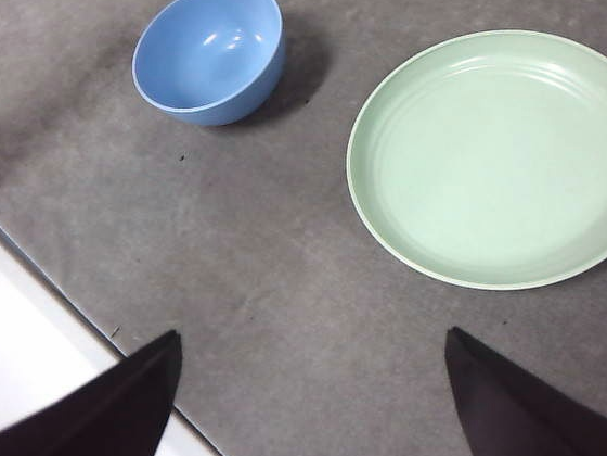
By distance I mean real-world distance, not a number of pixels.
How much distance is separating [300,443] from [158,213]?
222 millimetres

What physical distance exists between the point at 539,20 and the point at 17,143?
50.2 cm

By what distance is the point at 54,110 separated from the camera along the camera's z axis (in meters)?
0.51

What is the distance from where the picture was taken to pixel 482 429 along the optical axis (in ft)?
0.33

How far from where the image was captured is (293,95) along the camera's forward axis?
1.418 ft

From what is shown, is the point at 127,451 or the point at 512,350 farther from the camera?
the point at 512,350

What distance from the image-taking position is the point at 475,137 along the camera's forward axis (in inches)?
14.24

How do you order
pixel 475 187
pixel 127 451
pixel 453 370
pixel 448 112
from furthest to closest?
pixel 448 112 → pixel 475 187 → pixel 453 370 → pixel 127 451

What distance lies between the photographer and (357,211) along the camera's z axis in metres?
0.37

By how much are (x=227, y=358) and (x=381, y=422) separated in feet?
0.38

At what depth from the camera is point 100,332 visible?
39.5 cm

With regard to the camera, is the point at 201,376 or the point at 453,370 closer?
the point at 453,370

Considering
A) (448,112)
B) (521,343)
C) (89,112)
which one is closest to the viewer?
(521,343)

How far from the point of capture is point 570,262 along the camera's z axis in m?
0.30

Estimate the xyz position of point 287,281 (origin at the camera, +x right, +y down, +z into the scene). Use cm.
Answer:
(-1.2, 4.0, 36.3)

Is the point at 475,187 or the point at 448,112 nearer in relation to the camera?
the point at 475,187

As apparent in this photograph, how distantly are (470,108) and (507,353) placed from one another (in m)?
0.18

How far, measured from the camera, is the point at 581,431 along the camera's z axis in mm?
75

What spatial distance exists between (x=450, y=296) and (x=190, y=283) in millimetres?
197

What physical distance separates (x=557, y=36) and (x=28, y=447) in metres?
0.43

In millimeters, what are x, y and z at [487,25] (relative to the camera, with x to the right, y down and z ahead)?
(151, -166, 401)

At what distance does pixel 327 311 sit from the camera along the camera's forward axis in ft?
1.13

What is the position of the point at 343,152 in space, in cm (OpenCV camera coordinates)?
(3.2, -6.1, 39.4)
